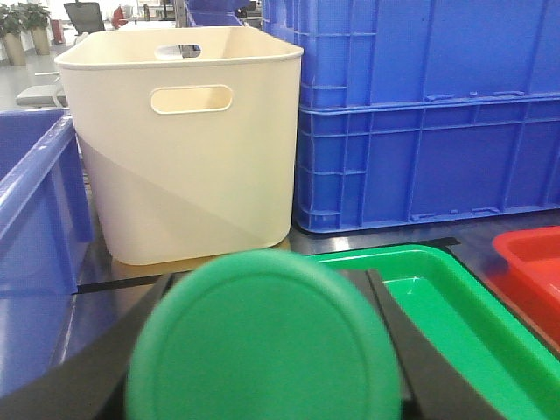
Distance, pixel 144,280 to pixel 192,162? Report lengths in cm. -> 14.2 cm
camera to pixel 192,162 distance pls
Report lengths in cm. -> 44.1 cm
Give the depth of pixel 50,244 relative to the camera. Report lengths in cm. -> 38.7 cm
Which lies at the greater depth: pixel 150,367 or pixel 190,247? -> pixel 190,247
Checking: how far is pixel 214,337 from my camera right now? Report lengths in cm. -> 7.2 cm
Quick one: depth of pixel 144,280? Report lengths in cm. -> 47.1 cm
